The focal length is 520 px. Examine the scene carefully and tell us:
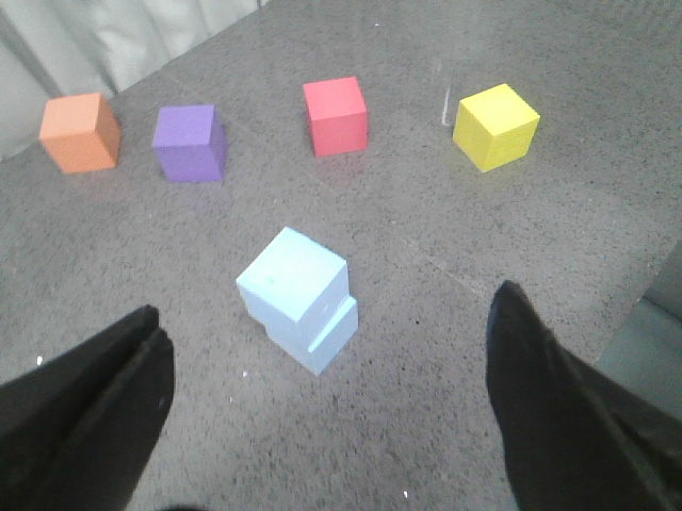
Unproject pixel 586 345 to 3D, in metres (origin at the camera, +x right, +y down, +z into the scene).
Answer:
(0.218, 0.101, 0.469)

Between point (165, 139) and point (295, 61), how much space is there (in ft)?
0.801

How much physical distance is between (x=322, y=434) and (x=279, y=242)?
0.165 metres

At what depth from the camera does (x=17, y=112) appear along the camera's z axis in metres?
0.594

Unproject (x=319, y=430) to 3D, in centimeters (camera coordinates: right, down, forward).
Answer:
(-1.9, 16.4, 43.4)

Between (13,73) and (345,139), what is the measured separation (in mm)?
366

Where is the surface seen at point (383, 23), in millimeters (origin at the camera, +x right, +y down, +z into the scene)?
(59, -298, 753)

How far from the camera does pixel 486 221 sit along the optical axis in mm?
549

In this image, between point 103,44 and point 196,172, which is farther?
point 103,44

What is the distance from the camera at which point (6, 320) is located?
19.72 inches

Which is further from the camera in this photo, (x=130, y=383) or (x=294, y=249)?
(x=294, y=249)

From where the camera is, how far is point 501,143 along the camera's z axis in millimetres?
555

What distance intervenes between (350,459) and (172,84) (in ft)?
1.695

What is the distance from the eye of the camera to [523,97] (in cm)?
65.4

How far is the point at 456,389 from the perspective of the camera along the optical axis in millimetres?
450

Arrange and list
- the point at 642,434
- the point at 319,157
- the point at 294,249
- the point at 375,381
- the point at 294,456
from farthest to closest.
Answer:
the point at 319,157, the point at 375,381, the point at 294,456, the point at 294,249, the point at 642,434

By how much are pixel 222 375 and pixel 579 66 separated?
0.579 m

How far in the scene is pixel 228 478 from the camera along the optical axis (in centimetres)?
41.5

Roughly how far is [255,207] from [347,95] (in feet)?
0.527

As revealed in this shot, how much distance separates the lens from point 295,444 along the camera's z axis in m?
0.428

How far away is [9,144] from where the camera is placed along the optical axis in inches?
24.00

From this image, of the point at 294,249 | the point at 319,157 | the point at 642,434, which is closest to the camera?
the point at 642,434

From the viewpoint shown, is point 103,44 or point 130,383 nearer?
point 130,383
